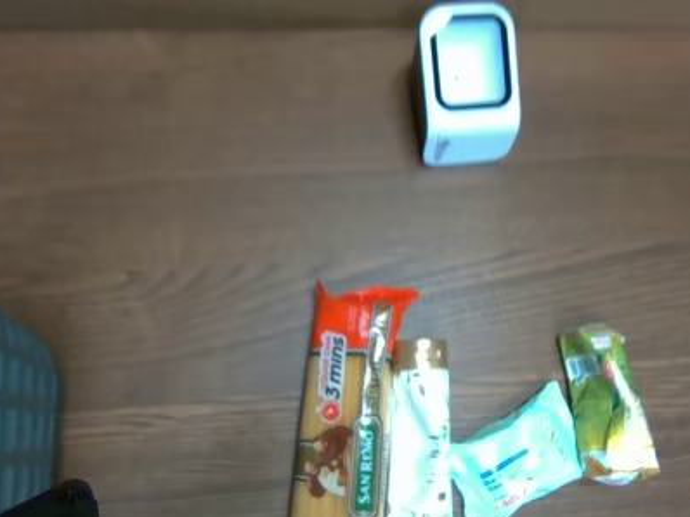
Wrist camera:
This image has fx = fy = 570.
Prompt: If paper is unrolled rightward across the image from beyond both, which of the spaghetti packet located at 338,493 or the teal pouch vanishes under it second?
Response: The teal pouch

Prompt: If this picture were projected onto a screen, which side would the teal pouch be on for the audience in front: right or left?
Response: Right

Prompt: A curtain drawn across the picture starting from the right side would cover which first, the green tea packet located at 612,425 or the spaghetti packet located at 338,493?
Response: The green tea packet

